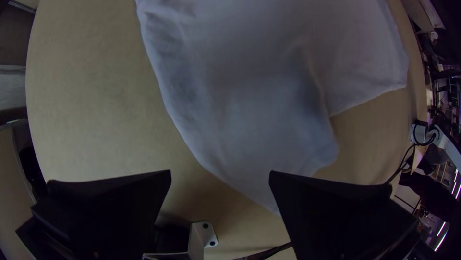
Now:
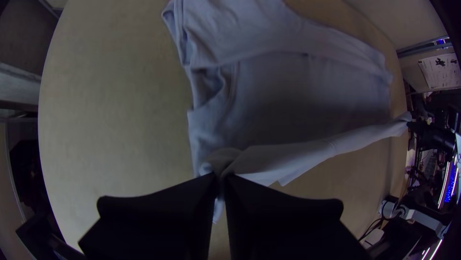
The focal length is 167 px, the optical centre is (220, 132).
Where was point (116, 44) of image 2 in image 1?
out of view
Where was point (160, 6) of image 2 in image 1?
out of view
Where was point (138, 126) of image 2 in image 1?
[97, 36]
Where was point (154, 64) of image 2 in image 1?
out of view
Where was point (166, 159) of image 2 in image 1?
[121, 52]
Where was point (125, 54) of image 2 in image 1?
out of view
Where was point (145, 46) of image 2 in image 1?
out of view
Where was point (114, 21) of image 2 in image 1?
out of view
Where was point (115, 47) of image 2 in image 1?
out of view
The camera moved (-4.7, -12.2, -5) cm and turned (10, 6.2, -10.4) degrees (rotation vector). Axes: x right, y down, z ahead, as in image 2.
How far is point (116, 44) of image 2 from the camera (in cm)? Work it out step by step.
Same point in image 1: out of view, so can't triangulate
Depth ≈ 18.9 cm
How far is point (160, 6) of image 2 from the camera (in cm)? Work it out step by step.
Same point in image 1: out of view, so can't triangulate
Depth ≈ 19.8 cm
